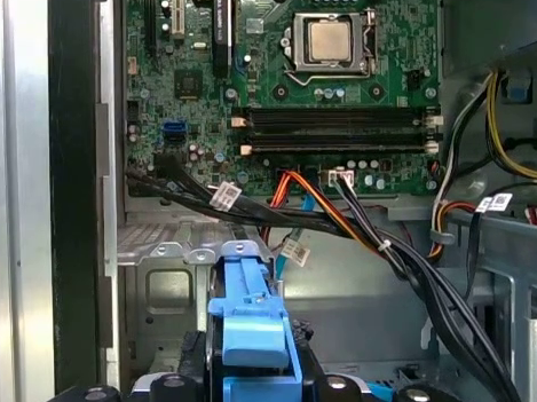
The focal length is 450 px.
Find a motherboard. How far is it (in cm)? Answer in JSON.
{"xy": [281, 8], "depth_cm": 35.0}
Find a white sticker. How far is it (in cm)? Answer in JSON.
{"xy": [227, 194], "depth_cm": 27.9}
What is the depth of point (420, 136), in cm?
34.6
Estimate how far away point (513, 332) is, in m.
0.268
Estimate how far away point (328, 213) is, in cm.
30.3
